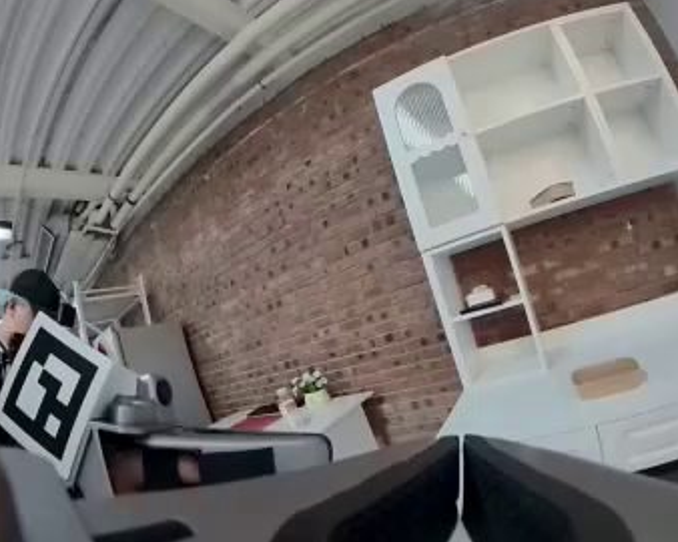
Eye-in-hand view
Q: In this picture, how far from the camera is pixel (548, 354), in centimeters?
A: Estimated at 88.0 centimeters.
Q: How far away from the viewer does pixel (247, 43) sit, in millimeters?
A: Depth: 1467 millimeters.
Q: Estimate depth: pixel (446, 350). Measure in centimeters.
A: About 127.3 centimeters.
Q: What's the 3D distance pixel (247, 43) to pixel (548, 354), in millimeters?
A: Just about 2039 millimeters.
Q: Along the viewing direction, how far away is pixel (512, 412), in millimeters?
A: Around 638 millimeters.
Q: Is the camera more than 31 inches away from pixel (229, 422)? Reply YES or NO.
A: YES
